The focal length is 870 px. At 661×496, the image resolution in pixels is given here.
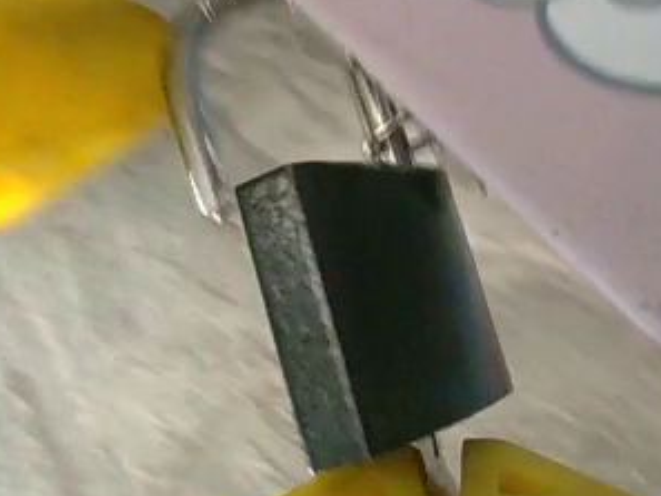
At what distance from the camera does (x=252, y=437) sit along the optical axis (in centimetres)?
15.8

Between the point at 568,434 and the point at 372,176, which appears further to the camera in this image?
the point at 568,434

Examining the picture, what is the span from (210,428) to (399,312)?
0.294ft

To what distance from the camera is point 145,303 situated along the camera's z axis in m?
0.184

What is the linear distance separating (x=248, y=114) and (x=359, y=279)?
113 millimetres

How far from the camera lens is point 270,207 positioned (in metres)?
0.081

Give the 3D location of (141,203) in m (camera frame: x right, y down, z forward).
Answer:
(-0.041, -0.010, 0.196)

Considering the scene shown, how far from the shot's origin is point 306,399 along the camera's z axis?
3.16 inches

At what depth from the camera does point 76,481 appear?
0.581 ft

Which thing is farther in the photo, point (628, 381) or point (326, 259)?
point (628, 381)

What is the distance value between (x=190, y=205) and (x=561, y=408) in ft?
0.302

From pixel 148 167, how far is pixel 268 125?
3.3cm

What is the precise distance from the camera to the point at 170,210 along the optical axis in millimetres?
190

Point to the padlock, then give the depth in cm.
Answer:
(375, 310), 8.1 cm

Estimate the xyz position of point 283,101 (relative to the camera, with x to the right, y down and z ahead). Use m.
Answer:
(-0.010, -0.031, 0.183)

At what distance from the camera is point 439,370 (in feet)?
0.275

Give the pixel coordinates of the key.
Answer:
(432, 459)

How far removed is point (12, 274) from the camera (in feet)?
0.693

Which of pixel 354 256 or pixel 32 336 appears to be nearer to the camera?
pixel 354 256
